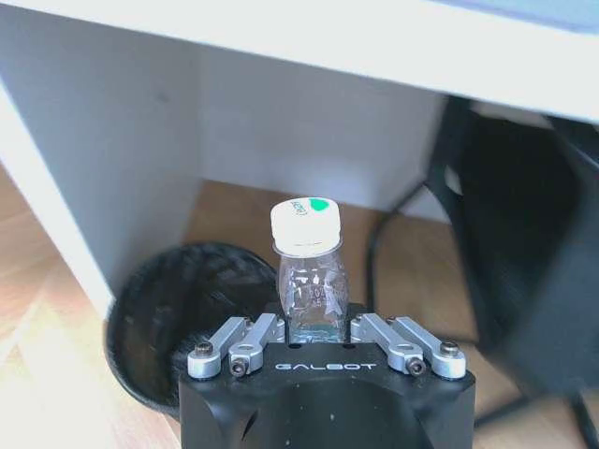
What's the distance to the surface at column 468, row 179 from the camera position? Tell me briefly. Depth: 546 millimetres.
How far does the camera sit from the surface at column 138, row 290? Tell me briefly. Roughly 534 millimetres from the viewpoint.
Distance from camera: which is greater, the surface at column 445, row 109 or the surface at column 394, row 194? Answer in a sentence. That would be the surface at column 394, row 194.
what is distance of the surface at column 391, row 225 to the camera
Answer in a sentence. The surface at column 391, row 225 sits about 1067 millimetres away.
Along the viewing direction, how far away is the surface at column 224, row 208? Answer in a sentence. I'd estimate 1006 millimetres.
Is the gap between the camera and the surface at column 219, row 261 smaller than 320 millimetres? no
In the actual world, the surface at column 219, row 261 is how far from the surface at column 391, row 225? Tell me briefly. Around 629 millimetres, point to point.
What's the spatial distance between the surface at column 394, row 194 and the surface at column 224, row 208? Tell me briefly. Best guess: 479 millimetres.
